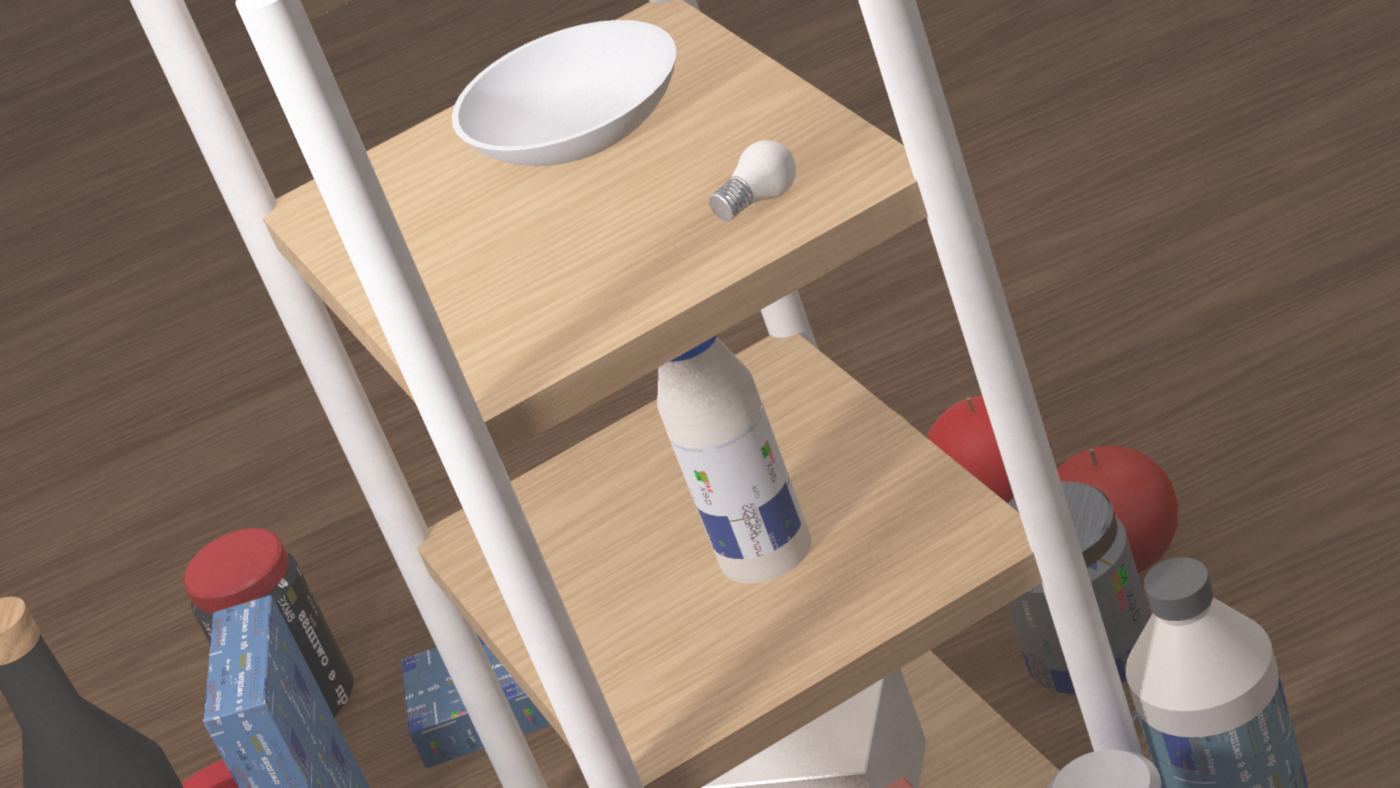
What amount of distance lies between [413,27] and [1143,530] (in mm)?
1103

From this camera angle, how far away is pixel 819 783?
1.43 m

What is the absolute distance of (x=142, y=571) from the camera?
6.330ft

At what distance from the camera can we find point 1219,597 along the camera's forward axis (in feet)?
5.18

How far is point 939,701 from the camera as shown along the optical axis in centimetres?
155.4

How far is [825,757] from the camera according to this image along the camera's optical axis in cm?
143.4

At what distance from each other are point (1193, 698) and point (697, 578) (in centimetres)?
23.8

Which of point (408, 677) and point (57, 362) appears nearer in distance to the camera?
point (408, 677)

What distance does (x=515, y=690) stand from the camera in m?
1.66

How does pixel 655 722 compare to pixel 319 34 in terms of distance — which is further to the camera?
pixel 319 34

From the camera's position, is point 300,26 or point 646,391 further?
point 646,391

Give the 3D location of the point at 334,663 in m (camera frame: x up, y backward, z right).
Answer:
(-0.161, -1.725, -0.219)

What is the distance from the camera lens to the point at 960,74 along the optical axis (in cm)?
212.9

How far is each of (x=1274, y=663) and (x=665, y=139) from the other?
1.251 feet

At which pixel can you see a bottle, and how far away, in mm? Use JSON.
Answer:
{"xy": [732, 463], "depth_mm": 1308}

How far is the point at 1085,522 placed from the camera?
1.51 m

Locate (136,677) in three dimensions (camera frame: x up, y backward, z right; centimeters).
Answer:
(-18.0, -183.3, -35.8)

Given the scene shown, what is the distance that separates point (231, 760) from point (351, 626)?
328 mm
